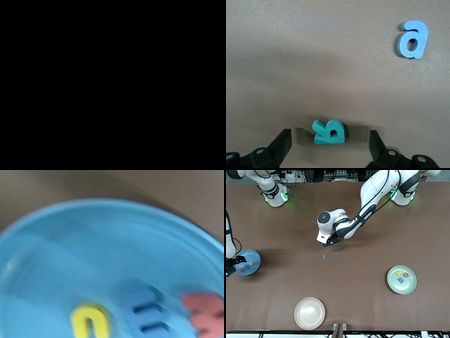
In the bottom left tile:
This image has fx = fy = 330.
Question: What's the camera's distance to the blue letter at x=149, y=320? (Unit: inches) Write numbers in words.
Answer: Eight inches.

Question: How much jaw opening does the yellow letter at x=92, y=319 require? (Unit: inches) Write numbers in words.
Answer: One inch.

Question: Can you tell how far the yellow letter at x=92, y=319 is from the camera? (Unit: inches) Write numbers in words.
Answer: Eight inches.

